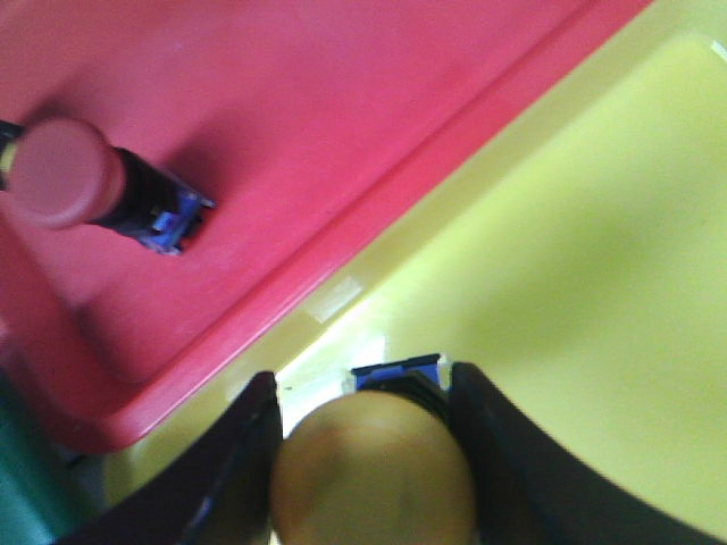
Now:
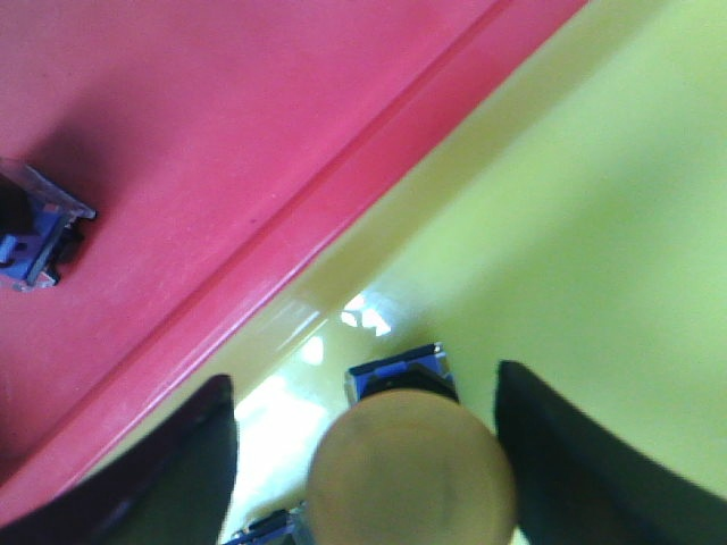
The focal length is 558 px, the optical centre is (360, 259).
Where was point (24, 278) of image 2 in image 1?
[164, 245]
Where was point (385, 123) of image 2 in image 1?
[430, 143]
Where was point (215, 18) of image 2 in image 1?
[307, 69]
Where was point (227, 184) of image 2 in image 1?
[310, 186]
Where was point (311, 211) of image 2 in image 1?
[377, 202]
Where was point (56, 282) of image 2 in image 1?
[179, 252]
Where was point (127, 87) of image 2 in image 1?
[241, 115]
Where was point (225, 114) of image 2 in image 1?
[311, 136]
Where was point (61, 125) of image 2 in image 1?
[190, 140]
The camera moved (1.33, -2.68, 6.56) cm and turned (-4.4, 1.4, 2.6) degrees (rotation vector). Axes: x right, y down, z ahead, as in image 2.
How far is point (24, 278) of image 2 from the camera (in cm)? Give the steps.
Same point in image 1: (164, 245)
Lens distortion: small
Corrected for the turn = (164, 245) rotated by (4.4, -1.4, -2.6) degrees = (146, 211)
Shift in x = 146 - 24 = 122 px
Pixels from centre = 146 - 360 = -214 px
Depth = (focal length × move right - pixels from centre × move ahead) / shift = (558 × 1.33 - (-214) × 6.56) / 122 = (742.14 - (-1403.84)) / 122 = 2145.98 / 122 = 17.6 cm
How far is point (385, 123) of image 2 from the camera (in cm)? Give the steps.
Same point in image 1: (430, 143)
Lens distortion: small
Corrected for the turn = (430, 143) rotated by (4.4, -1.4, -2.6) degrees = (411, 95)
Shift in y = 95 - 123 = -28 px
Pixels from centre = 95 - 259 = -164 px
Depth = (focal length × move down - pixels from centre × move ahead) / shift = (558 × (-2.68) - (-164) × 6.56) / (-28) = (-1495.44 - (-1075.84)) / (-28) = -419.6 / (-28) = 15.0 cm
